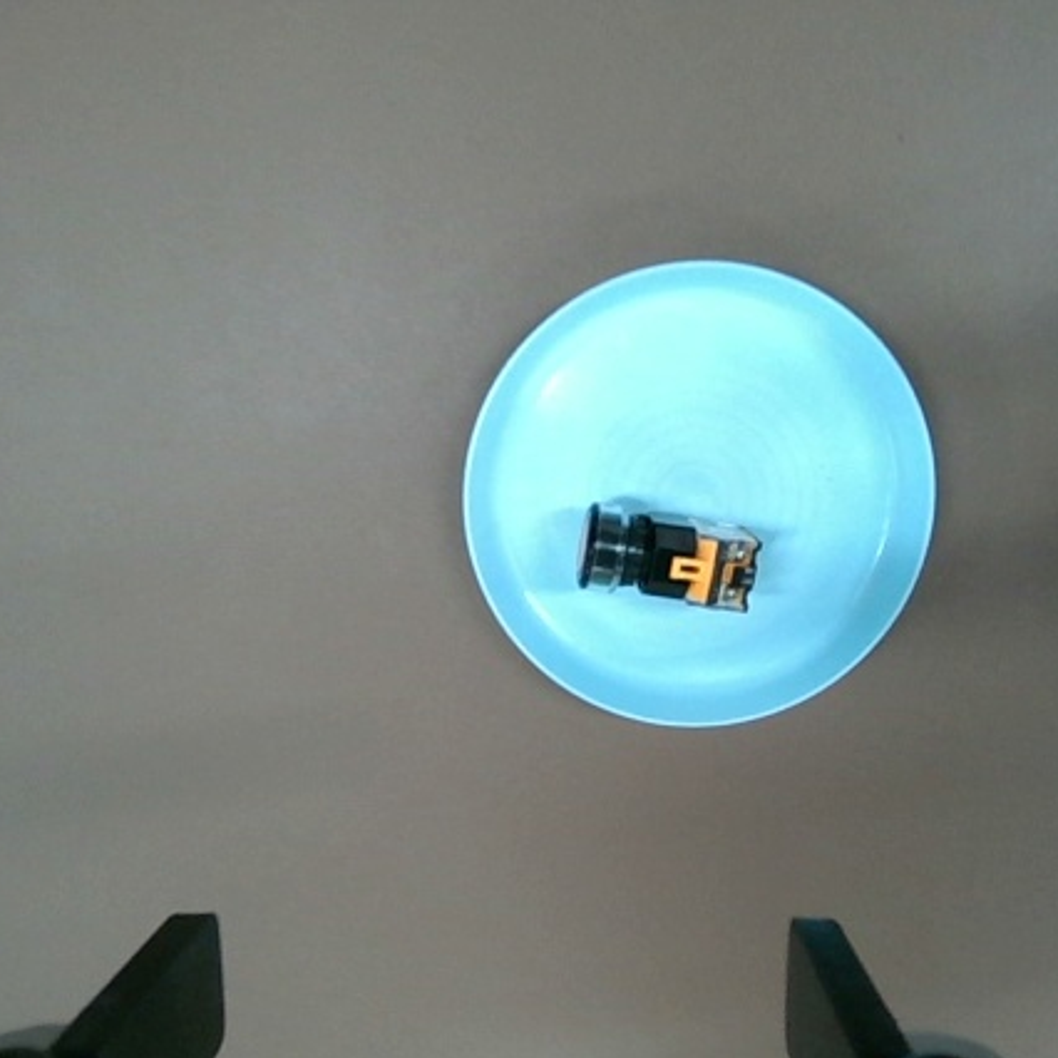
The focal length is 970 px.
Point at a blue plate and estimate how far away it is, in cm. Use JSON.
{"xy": [718, 391], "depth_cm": 38.5}
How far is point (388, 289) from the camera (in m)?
0.39
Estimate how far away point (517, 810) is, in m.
0.44
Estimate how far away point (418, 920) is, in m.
0.46
